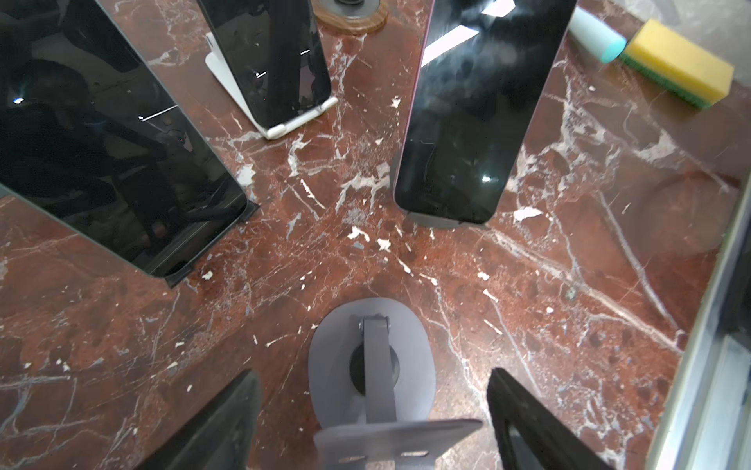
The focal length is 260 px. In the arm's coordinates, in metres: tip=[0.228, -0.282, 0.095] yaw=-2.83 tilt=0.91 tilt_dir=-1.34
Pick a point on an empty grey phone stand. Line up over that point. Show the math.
Empty grey phone stand: at (336, 367)
Where the gripper would land: (357, 377)
Error right in the picture ≈ -0.014 m
Error up in the picture ≈ 0.006 m
Picture right, in the arm's axes = (cos(yaw), sin(yaw)) = (cos(-2.83), sin(-2.83)) = (-0.952, -0.307)
Picture up, in the arm's axes = (-sin(yaw), cos(yaw)) = (0.307, -0.952)
Move = error right × picture right + error up × picture up = -0.014 × (-0.952, -0.307) + 0.006 × (0.307, -0.952) = (0.015, -0.001) m
Target = tip + move = (0.228, -0.282) + (0.015, -0.001) = (0.243, -0.283) m
Distance to move = √(0.015² + (-0.001)²) = 0.015 m
Lined up before moving (within 0.02 m)? 0.015 < 0.02, so yes
